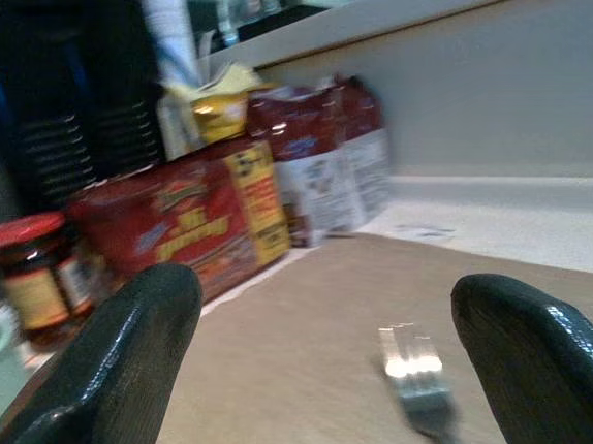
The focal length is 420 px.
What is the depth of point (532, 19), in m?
0.37
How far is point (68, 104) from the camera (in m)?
0.47
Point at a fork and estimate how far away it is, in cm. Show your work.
Position in the image: (424, 398)
Opposite edges: (407, 420), (454, 404)
Size in the image = sqrt((454 - 407)^2 + (420 - 404)^2) = 50 px
True size ≈ 2.7 cm
Distance = focal length * true size / size in the image = 420 * 2.7 / 50 = 22.7 cm
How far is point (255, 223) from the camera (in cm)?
40.8
